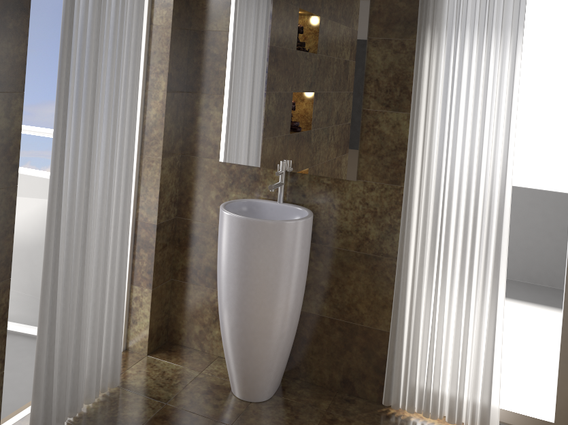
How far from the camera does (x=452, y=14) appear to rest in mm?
2639

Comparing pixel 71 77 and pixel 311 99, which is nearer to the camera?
pixel 71 77

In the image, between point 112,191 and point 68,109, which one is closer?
point 68,109

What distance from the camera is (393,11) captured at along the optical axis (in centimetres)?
276

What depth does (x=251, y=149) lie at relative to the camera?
125 inches

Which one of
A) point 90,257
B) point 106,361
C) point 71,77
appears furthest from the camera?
point 106,361

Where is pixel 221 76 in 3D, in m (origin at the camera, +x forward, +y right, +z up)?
(3.16, -0.34, 0.74)

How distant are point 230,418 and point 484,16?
7.08ft

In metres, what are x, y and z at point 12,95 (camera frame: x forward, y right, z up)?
(2.10, -1.01, 0.42)

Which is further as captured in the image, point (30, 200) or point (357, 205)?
point (30, 200)

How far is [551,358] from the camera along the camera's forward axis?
3.92 m

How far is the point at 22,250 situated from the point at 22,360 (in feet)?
1.88

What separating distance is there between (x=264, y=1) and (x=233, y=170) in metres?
0.93

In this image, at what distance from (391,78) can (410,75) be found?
9cm

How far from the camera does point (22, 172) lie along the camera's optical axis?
3334mm

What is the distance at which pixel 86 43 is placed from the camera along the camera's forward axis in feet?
7.67

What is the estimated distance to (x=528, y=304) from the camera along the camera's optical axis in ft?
15.7

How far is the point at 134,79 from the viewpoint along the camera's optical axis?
8.86 feet

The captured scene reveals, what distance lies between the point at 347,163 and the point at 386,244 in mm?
434

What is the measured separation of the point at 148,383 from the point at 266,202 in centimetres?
105

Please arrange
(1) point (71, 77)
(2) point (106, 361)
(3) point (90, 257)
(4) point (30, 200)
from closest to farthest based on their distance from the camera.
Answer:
(1) point (71, 77) → (3) point (90, 257) → (2) point (106, 361) → (4) point (30, 200)

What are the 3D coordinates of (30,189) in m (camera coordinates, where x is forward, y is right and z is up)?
(3.35, -1.44, 0.13)

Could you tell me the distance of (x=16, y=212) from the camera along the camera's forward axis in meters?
3.39
